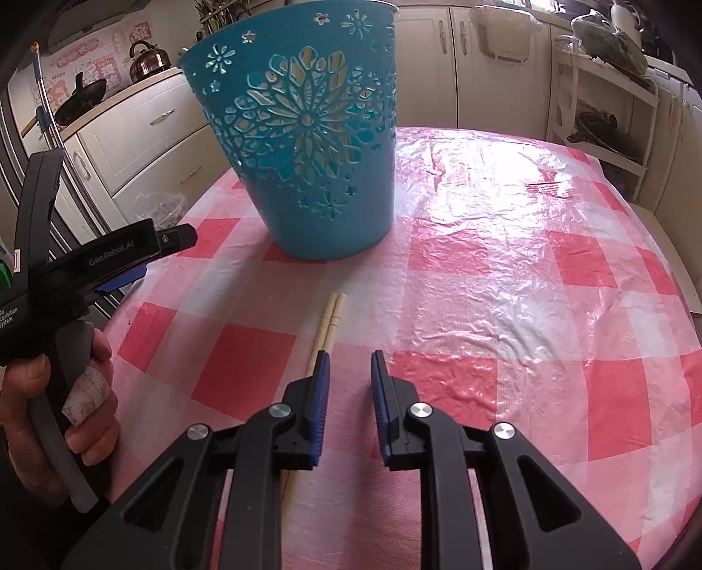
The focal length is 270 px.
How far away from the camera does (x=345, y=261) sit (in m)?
0.18

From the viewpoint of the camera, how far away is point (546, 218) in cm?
17.7

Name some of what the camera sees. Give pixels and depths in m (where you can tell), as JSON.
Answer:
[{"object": "white rack", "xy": [606, 119]}, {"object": "pink checked tablecloth", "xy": [505, 281], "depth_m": 0.150}, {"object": "teal cut-out plastic basket", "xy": [316, 132], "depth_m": 0.112}]

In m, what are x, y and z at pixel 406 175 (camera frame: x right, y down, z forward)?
(0.055, -0.116, 0.243)

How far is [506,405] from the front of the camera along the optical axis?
4.11 inches

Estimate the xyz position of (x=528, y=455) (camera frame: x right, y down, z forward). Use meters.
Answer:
(0.049, 0.045, 0.052)

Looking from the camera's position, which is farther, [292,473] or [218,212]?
[218,212]

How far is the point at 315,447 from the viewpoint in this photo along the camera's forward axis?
0.07 m

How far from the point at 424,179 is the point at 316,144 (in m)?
0.15

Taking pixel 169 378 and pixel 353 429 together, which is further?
pixel 169 378

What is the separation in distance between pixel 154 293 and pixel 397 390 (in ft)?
0.74

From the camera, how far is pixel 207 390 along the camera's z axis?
0.444 ft

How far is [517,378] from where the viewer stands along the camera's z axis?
111 millimetres

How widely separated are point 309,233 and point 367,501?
0.15 metres

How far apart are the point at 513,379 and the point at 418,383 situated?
49 mm

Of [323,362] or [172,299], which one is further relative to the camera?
[172,299]

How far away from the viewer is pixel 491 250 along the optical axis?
0.17 metres

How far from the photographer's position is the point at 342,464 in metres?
0.10
